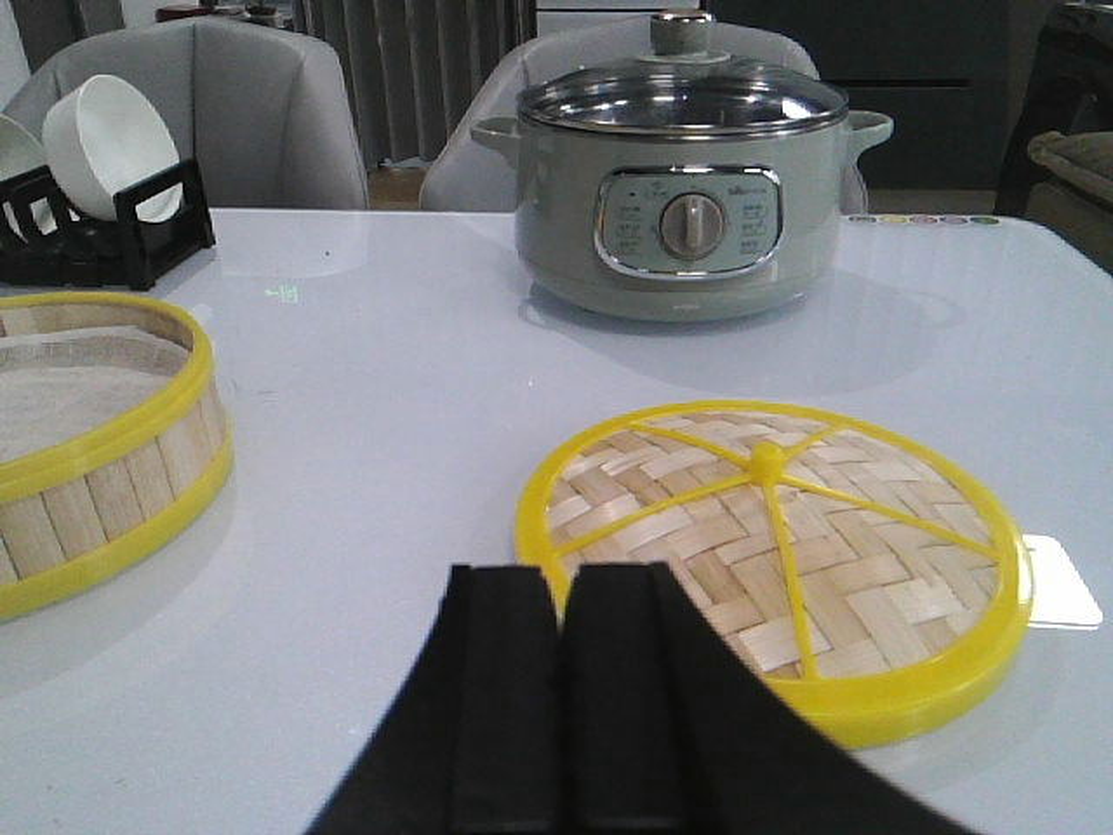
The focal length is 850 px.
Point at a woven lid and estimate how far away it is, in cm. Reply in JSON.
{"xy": [853, 564], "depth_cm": 33.6}
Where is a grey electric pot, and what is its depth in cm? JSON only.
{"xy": [682, 166], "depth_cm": 53.4}
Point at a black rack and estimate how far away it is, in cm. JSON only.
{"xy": [126, 251], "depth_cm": 66.9}
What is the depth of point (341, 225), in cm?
83.2
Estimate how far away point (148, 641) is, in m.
0.35
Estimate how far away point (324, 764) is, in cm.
29.7
